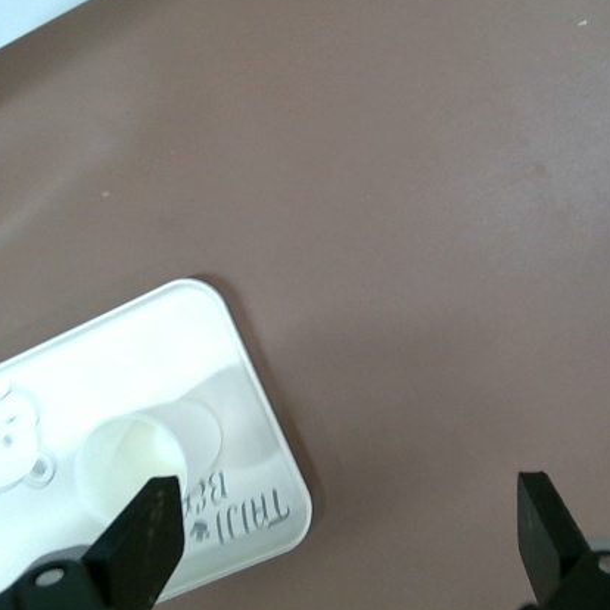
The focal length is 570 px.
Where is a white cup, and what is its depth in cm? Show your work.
Location: (174, 438)
Edge pixels: (77, 482), (220, 429)
Apparent size = √((220 - 77)² + (482 - 429)²) = 153 px
Real size ≈ 11.7 cm
Distance = focal length × real size / apparent size = 570 × 11.7 / 153 = 43.6 cm
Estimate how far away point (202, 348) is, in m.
0.44
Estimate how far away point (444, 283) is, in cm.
41.9
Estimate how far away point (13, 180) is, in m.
0.46
